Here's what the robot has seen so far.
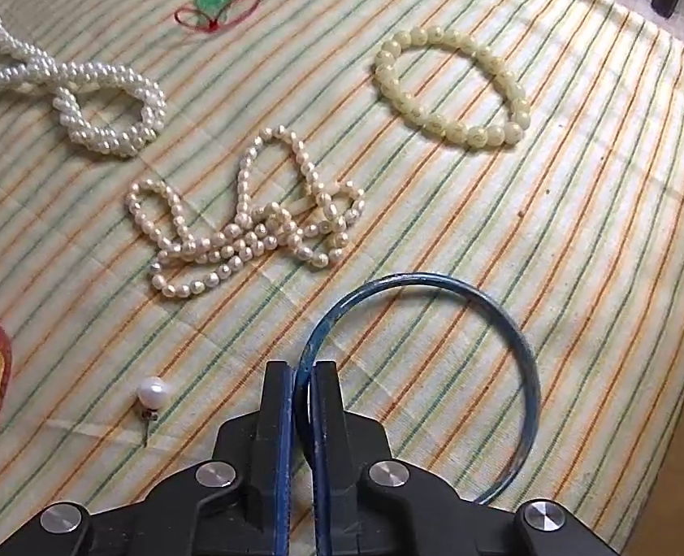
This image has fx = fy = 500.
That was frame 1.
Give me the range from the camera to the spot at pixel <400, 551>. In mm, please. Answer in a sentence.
Along the camera's viewing axis, the spot at pixel <400, 551> is 69 millimetres out.
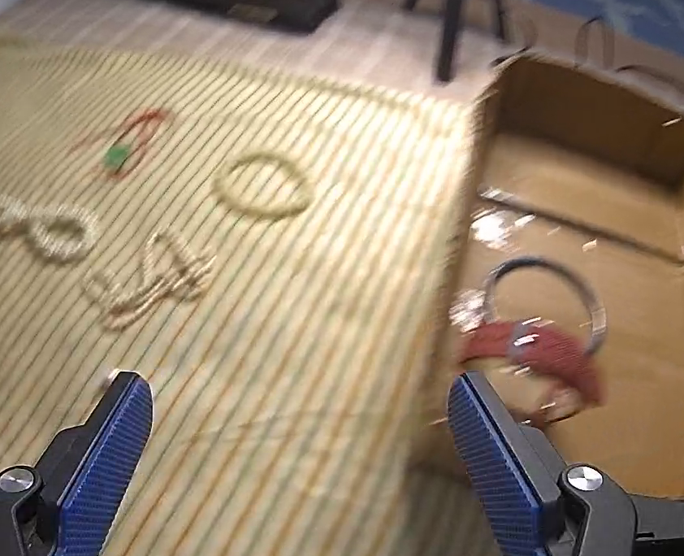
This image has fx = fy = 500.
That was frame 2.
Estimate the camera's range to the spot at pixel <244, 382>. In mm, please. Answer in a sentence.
Judging by eye, the spot at pixel <244, 382> is 230 millimetres from the camera.
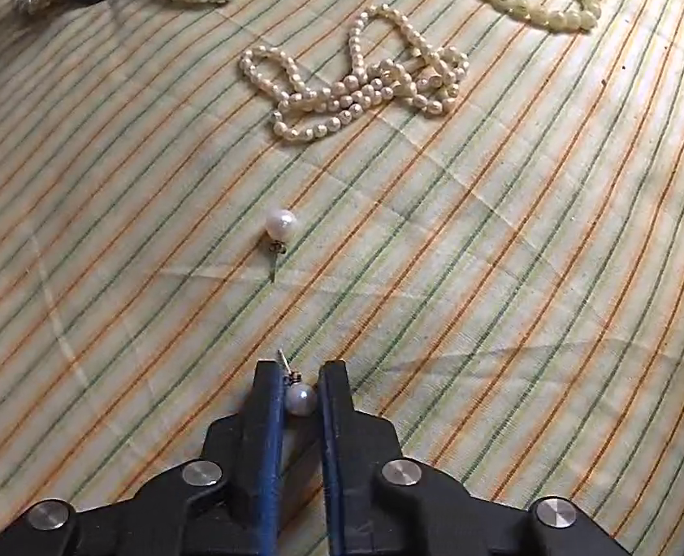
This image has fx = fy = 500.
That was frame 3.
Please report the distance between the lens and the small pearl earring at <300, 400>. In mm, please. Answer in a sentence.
Seen from the camera, the small pearl earring at <300, 400> lies at a depth of 119 millimetres.
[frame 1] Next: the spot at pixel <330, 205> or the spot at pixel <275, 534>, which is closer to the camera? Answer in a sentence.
In the comparison between the spot at pixel <330, 205> and the spot at pixel <275, 534>, the closer to the camera is the spot at pixel <275, 534>.
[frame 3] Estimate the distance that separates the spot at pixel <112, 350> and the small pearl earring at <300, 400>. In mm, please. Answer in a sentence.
Measured point to point, the spot at pixel <112, 350> and the small pearl earring at <300, 400> are 55 millimetres apart.
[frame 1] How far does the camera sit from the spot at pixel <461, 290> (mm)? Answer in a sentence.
The camera sees the spot at pixel <461, 290> at a depth of 144 millimetres.
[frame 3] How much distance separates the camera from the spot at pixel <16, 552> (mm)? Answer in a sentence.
Along the camera's viewing axis, the spot at pixel <16, 552> is 54 millimetres out.
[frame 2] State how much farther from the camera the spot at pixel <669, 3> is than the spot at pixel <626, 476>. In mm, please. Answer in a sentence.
The distance from the camera to the spot at pixel <669, 3> exceeds that to the spot at pixel <626, 476> by 419 millimetres.
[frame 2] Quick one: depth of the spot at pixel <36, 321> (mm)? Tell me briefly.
The depth of the spot at pixel <36, 321> is 239 millimetres.
